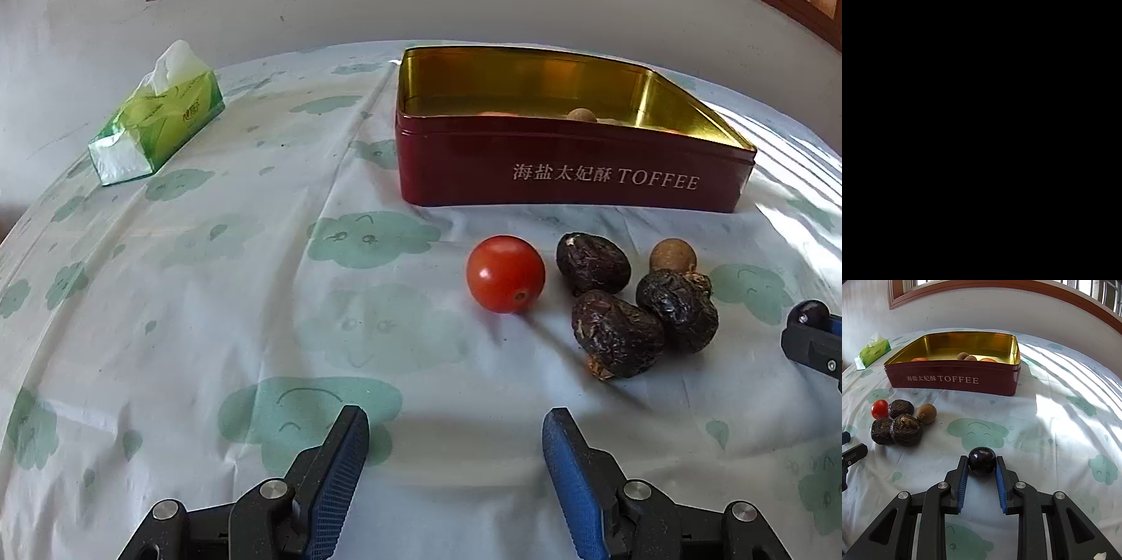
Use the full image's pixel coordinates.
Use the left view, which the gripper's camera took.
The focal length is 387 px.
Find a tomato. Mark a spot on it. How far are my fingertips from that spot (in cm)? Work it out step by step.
Where the fingertips would meet: pixel (454, 414), depth ≈ 13.1 cm
Tomato: pixel (506, 274), depth ≈ 14.0 cm
Ahead = object depth - fingertip depth = 14.0 - 13.1 = 0.9 cm
Right of the fingertips ≈ 1.9 cm
Down from the fingertips ≈ -4.9 cm
Straight-line distance = √(ahead² + right² + down²) = √(0.9² + 1.9² + (-4.9)²) = 5.3 cm
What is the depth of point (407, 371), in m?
0.14
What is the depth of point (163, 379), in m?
0.13
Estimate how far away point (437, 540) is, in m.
0.10
